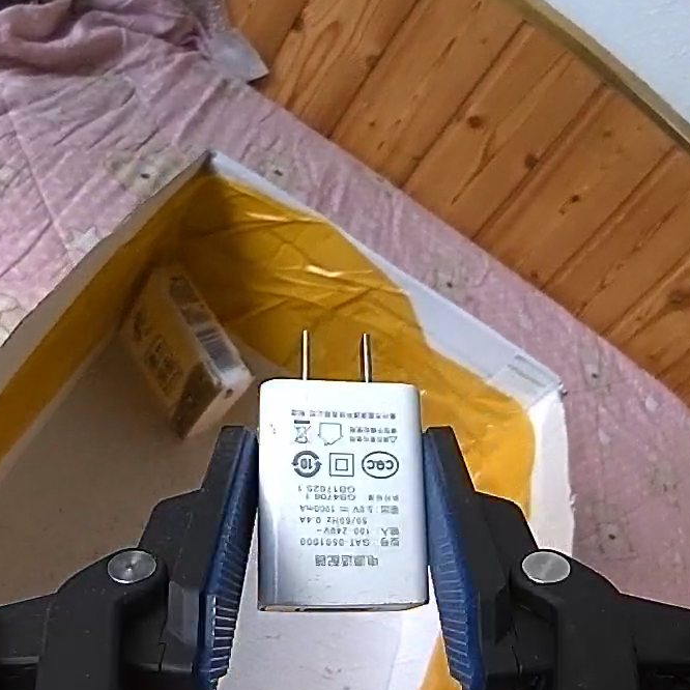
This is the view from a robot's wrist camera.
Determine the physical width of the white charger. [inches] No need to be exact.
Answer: 1
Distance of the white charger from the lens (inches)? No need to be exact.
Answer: 4
